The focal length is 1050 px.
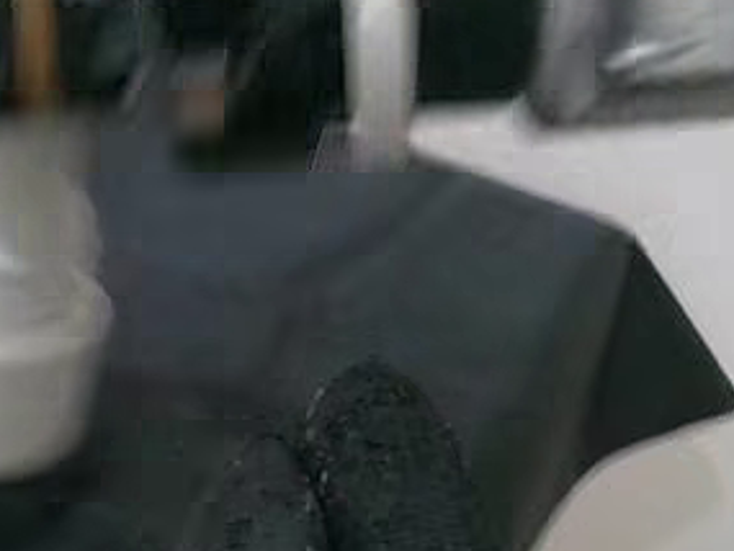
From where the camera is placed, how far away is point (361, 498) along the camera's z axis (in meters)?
0.074

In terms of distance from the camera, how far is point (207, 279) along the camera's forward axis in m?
0.383

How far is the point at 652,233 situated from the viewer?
55.8cm

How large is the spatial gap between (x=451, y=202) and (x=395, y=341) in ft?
0.487

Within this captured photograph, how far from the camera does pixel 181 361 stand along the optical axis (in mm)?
329

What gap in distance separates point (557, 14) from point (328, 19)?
45mm

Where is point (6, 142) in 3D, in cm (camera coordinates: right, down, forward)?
(-8.0, -3.0, 23.0)

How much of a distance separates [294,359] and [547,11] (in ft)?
0.545

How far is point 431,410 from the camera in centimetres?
9.0

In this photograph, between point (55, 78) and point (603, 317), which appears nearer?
point (55, 78)

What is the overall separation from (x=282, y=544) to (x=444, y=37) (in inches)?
6.22

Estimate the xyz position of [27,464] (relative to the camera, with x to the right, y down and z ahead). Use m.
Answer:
(-0.090, 0.050, 0.267)

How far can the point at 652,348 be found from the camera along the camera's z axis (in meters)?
0.508

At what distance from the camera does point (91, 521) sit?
10.02 inches

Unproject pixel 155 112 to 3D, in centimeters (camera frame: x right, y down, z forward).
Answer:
(-4.3, -3.3, 21.4)

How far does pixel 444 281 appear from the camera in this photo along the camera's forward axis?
0.433 meters

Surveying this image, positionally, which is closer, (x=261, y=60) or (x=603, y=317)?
(x=261, y=60)

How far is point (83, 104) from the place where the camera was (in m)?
0.213

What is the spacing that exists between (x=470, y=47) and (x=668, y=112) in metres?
0.045

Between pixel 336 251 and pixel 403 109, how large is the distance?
216 millimetres
